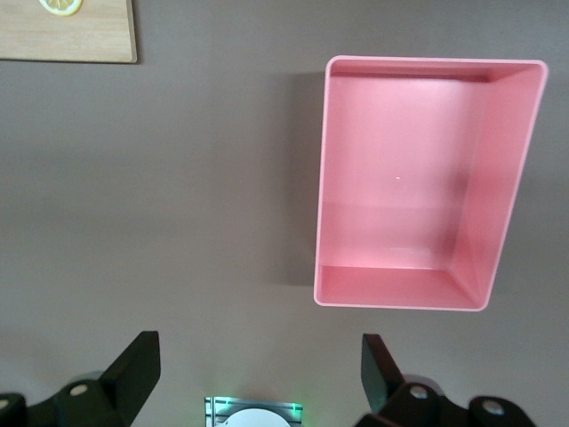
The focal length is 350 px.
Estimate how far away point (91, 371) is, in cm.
67.3
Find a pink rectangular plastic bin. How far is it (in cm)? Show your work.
Position in the image: (425, 137)
Edges: (321, 177), (516, 187)
Apparent size = sqrt((516 - 321)^2 + (187 - 177)^2) = 195 px
Actual size ≈ 25.3 cm
Distance from the camera = focal length * actual size / apparent size = 350 * 25.3 / 195 = 45.4 cm
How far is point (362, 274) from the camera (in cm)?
55.0
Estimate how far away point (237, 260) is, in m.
0.575
